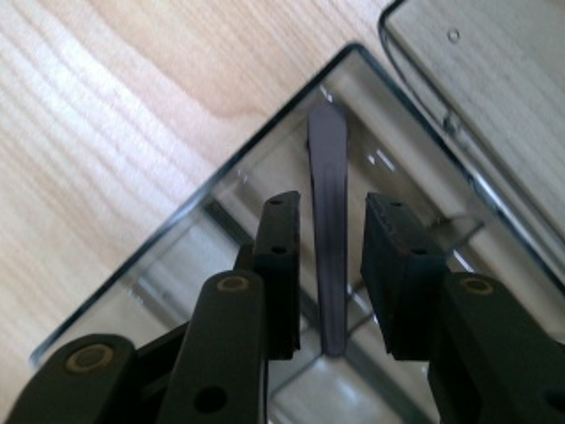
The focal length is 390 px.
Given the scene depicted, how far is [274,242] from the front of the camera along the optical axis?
0.08 metres

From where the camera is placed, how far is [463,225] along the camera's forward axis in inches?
5.31

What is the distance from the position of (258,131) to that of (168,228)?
0.05 m

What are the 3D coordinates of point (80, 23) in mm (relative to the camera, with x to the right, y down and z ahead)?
(-69, -65, 135)

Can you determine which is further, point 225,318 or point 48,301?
point 48,301

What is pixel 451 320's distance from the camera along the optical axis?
0.06 metres

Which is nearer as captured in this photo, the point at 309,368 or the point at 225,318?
the point at 225,318

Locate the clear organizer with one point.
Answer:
(195, 219)

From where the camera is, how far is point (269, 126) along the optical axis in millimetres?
135

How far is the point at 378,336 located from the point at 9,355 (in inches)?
6.03

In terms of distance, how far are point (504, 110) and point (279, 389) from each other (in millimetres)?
134

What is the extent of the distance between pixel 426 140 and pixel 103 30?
0.386 ft

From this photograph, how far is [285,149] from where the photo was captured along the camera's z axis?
0.14 m

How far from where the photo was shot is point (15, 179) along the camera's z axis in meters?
0.15

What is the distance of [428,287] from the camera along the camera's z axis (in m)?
0.07

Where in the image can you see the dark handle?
(329, 219)

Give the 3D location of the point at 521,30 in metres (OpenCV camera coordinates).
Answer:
(0.078, -0.059, 0.121)

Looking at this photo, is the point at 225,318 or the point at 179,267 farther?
the point at 179,267

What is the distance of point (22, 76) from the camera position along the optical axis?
14.1 cm
